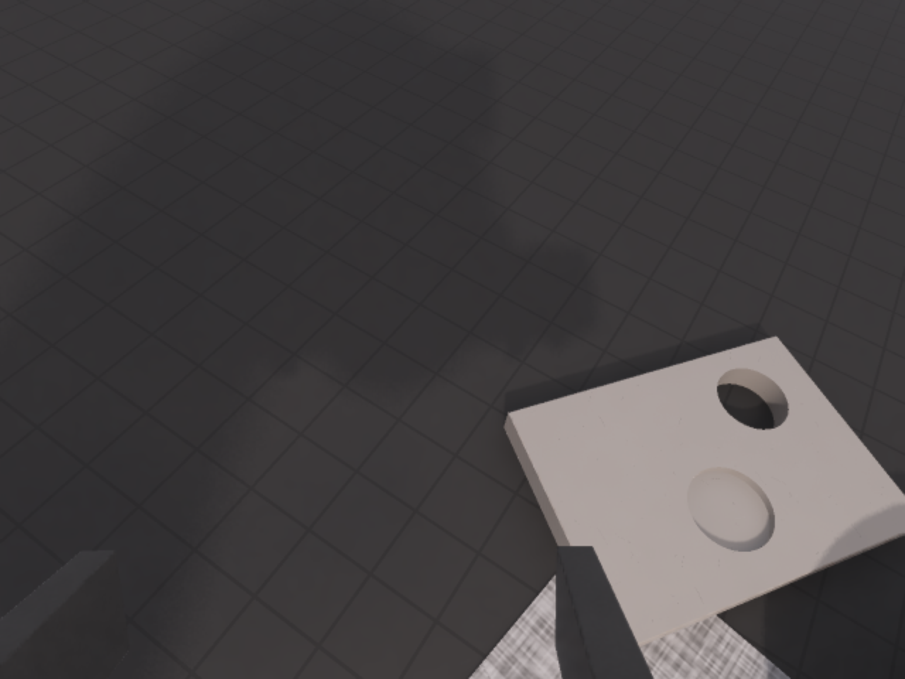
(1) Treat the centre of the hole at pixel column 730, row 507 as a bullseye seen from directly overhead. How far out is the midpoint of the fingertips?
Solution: Around 152 millimeters.
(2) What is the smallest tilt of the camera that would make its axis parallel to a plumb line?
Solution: Around 37 degrees.
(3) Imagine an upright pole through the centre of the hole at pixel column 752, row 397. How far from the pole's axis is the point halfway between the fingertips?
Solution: Around 198 millimeters.
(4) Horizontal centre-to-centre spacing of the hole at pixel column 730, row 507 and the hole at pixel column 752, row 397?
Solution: Around 56 millimeters.
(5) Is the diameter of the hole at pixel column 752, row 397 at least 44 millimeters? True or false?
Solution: False.
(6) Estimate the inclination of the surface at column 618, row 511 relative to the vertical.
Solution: Around 90 degrees.
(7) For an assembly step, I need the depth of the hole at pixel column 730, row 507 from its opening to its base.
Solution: Around 4 millimeters.
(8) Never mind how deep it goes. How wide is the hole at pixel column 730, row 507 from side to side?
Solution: Around 34 millimeters.
